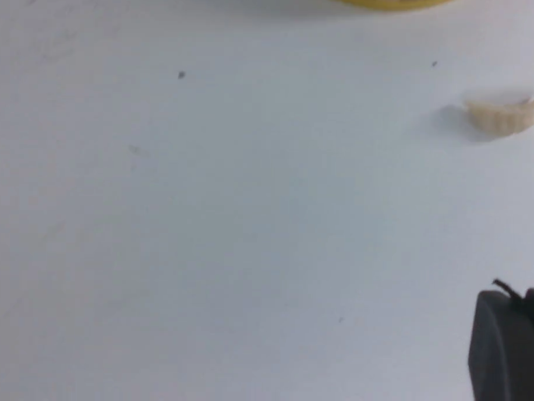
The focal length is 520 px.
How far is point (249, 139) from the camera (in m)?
0.356
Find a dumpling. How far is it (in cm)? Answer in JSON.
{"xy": [503, 120], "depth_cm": 36.2}
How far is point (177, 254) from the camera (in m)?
0.343
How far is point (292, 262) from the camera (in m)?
0.350
